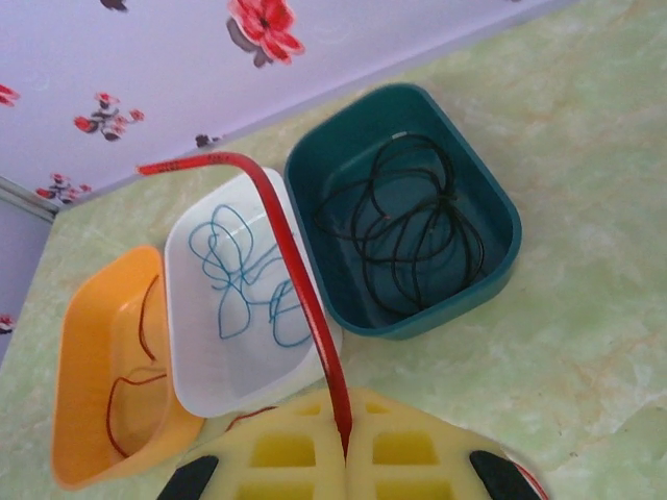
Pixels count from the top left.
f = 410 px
1. Please report the distance between the lens and the surface at (420, 214). (Unit: cm) Round it.
Roughly 40 cm from the viewpoint.
2. Find the distance between the surface at (20, 42) and the camera. (Unit: cm) Round it.
Roughly 51 cm.
3. For my depth test, please say which of the surface at (400, 376) and the surface at (540, 447) is the farther object.
I think the surface at (400, 376).
4. If you measured from the camera, how much farther would the surface at (386, 146) be than the surface at (527, 306)? (Unit: cm) Round it.
Close to 13 cm.
5. Estimate depth: the surface at (387, 316). (Unit: cm) Round it.
About 37 cm from the camera.
